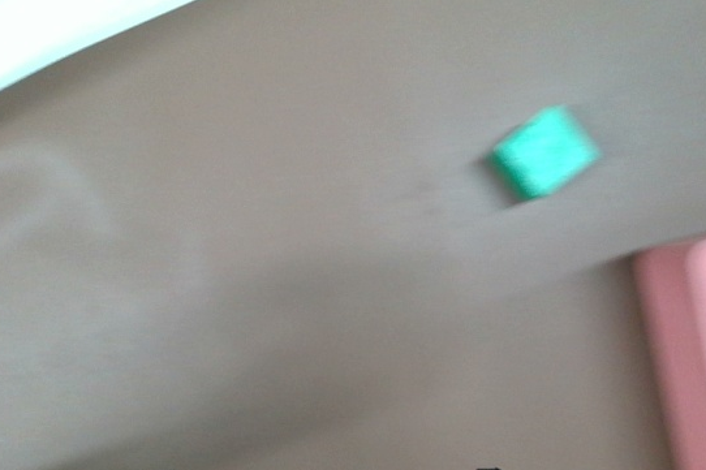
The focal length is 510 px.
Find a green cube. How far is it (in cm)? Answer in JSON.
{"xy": [542, 155], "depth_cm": 36.6}
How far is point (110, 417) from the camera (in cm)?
47.2
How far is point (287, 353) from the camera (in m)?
0.451
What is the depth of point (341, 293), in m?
0.441
